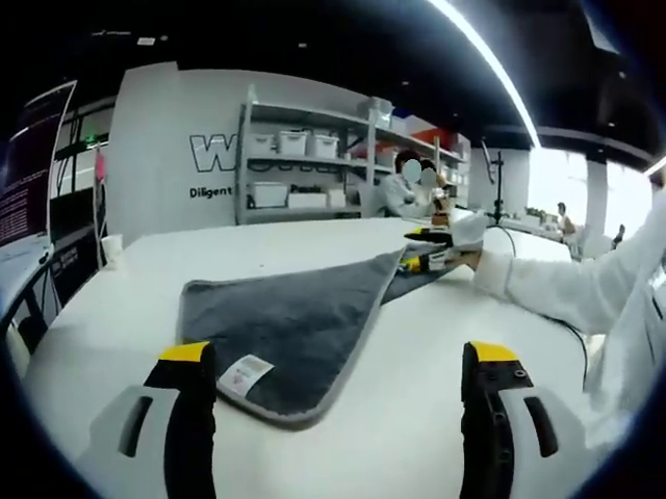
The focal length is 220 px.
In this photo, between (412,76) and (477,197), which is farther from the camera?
(477,197)

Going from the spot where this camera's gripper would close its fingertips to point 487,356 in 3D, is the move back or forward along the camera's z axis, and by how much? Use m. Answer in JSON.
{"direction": "back", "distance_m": 0.049}

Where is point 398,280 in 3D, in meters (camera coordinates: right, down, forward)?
(0.119, 0.062, 0.419)

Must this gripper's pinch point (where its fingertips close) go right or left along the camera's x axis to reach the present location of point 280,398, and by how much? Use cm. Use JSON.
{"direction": "left", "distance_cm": 4.6}

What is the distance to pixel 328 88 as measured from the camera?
8.821 feet

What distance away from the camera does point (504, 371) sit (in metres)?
0.065

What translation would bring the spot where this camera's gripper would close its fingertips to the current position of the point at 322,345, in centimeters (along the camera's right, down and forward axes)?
(-1.4, 5.8, 10.6)

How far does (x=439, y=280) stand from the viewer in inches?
17.14

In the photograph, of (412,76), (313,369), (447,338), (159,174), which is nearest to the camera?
(313,369)

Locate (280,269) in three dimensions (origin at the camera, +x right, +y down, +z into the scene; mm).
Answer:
(-121, 45, 460)

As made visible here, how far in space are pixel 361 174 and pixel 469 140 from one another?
14.066 ft

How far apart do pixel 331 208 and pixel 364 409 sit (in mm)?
2501

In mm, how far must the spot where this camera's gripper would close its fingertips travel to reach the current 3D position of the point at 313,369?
98

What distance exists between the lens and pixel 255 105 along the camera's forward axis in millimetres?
1736

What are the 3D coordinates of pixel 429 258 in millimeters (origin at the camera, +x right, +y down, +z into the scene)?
(188, 20, 424)

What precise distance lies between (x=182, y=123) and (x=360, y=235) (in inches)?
99.62

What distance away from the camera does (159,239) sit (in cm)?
68.6

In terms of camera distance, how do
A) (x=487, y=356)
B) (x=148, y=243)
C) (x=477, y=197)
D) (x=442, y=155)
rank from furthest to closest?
(x=477, y=197)
(x=442, y=155)
(x=148, y=243)
(x=487, y=356)

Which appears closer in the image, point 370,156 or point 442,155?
point 370,156

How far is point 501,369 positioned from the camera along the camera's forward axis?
66 mm

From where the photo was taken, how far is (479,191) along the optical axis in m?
5.063

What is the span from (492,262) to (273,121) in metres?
2.831

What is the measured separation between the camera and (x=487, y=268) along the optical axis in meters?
0.361

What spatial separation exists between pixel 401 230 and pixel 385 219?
0.345m

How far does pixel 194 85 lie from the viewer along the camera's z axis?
1678 millimetres

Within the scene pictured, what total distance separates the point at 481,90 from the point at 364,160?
250.2 centimetres

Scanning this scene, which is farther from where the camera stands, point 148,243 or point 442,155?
point 442,155
